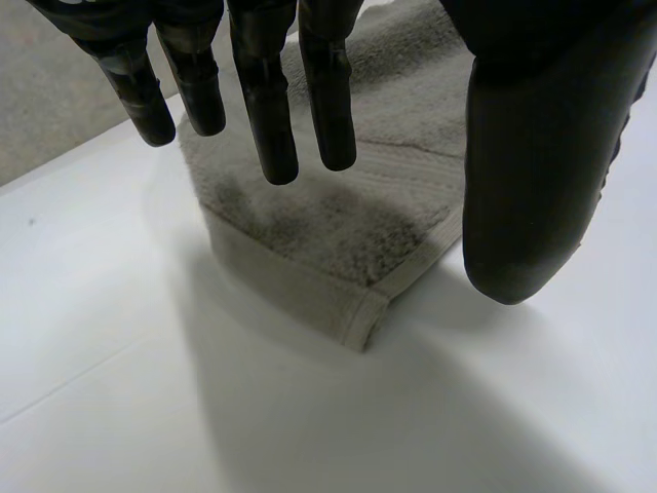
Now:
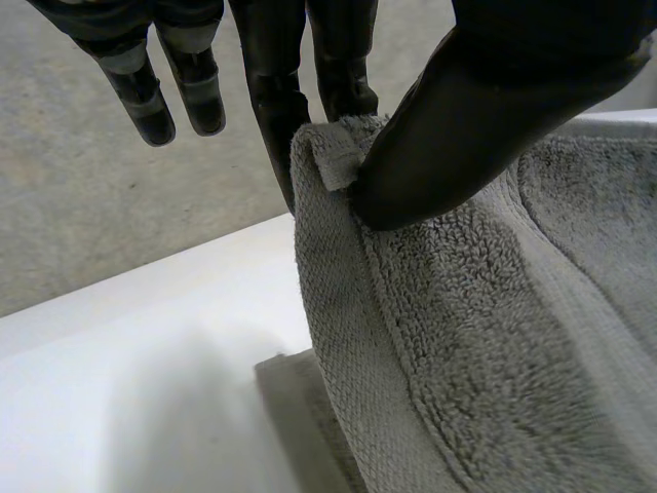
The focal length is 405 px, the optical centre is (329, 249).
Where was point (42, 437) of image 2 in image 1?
[81, 194]
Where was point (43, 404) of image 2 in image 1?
[79, 183]
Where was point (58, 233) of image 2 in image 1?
[64, 88]
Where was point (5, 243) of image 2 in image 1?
[25, 101]
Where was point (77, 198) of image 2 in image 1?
[70, 53]
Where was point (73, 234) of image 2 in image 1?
[77, 88]
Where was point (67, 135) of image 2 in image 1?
out of view
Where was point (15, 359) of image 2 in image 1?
[57, 172]
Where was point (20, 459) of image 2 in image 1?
[71, 203]
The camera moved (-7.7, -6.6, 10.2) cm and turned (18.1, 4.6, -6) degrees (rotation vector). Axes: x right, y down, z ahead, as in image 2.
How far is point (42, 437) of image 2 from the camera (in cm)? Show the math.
Same point in image 1: (81, 194)
Lens distortion: small
With the camera's turn undone = (81, 194) rotated by (-18.1, -4.6, 6) degrees = (35, 294)
Shift in y = 294 - 437 = -143 px
Pixels from centre = 294 - 249 = 45 px
Depth = (focal length * move down - pixels from centre * move ahead) / shift = (405 * (-6.6) - 45 * 10.2) / (-143) = (-2673 - 459) / (-143) = -3132 / (-143) = 21.9 cm
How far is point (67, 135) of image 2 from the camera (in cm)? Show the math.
Same point in image 1: out of view, so can't triangulate
Estimated depth ≈ 45.5 cm
